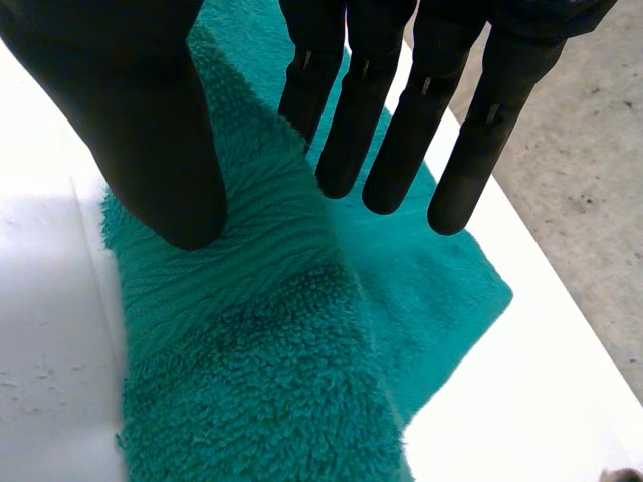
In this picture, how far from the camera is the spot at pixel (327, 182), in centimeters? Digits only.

15.9

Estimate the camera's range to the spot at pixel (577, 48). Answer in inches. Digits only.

19.4

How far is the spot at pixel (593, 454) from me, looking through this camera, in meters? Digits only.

0.280

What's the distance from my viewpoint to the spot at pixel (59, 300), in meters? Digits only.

0.116

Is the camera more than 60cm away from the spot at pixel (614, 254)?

No.

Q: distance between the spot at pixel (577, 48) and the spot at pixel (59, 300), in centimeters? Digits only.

60.7

